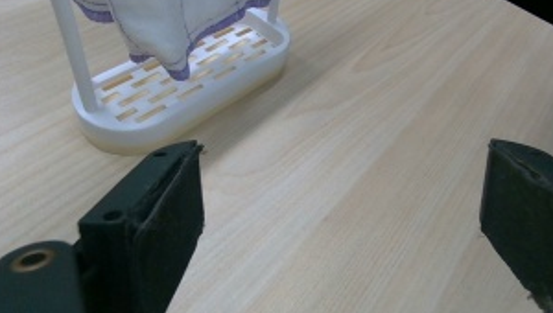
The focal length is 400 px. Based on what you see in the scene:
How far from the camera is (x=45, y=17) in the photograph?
1.054 feet

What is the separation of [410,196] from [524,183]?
197 mm

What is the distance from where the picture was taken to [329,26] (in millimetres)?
373

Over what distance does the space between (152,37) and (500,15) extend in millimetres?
423

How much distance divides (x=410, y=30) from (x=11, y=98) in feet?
1.117

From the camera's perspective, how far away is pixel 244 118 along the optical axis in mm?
288

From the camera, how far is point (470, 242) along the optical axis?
0.828 ft

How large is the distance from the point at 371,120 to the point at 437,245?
4.18 inches

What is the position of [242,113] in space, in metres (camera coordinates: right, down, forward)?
(-0.024, -0.031, 0.291)

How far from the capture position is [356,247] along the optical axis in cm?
24.0

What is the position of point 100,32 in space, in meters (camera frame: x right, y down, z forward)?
(-0.137, -0.098, 0.320)

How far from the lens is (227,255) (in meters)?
0.227

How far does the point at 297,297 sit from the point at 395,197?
9.5 centimetres

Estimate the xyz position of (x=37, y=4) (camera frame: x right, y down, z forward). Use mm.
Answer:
(-189, -122, 328)

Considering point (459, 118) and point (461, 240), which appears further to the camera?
point (459, 118)

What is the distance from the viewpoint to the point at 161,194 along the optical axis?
0.071m

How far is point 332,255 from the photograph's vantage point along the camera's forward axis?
23.5 centimetres

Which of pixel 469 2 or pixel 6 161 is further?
pixel 469 2

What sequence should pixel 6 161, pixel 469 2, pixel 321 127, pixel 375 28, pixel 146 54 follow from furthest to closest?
pixel 469 2, pixel 375 28, pixel 321 127, pixel 6 161, pixel 146 54

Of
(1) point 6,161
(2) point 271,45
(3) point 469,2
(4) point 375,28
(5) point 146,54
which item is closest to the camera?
(5) point 146,54

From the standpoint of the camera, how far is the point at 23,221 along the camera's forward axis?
0.734ft

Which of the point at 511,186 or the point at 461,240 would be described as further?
the point at 461,240

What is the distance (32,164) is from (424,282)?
23.9cm
